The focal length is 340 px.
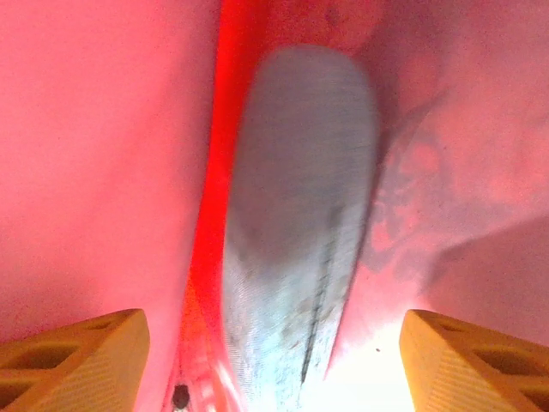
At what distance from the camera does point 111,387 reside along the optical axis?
0.244 feet

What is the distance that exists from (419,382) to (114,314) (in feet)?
0.261

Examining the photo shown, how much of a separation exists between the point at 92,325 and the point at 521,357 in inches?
3.71

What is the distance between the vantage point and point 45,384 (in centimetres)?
5.8

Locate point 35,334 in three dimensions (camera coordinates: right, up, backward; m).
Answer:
(-0.055, -0.029, -0.075)

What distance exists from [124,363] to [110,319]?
0.013m

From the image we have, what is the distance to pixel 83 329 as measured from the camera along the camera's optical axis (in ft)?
0.258

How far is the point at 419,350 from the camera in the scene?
79mm

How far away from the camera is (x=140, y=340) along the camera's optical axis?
8.4 cm

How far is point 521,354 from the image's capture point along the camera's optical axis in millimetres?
68

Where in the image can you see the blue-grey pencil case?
(296, 232)

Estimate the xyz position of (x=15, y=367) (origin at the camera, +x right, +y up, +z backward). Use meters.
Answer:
(-0.052, -0.032, -0.066)

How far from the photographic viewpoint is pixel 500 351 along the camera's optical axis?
71 millimetres

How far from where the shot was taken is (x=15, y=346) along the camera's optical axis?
2.76 inches
